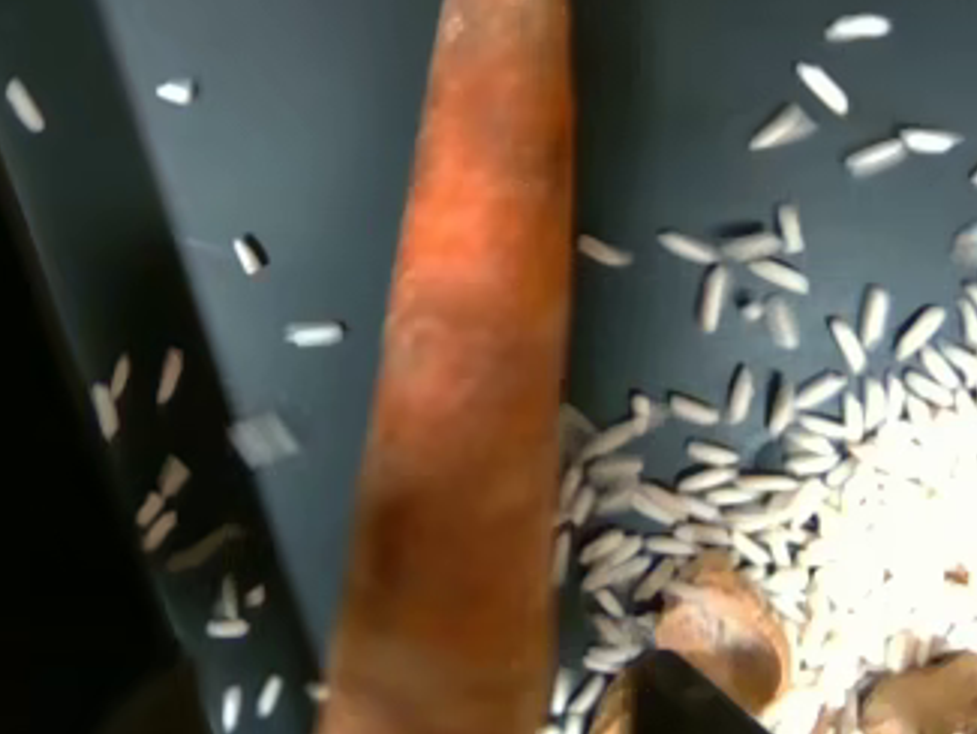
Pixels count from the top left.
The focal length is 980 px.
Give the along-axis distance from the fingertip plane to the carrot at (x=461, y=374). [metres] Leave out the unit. 0.016
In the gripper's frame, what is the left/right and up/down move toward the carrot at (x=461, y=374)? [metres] 0.005 right / 0.027 up
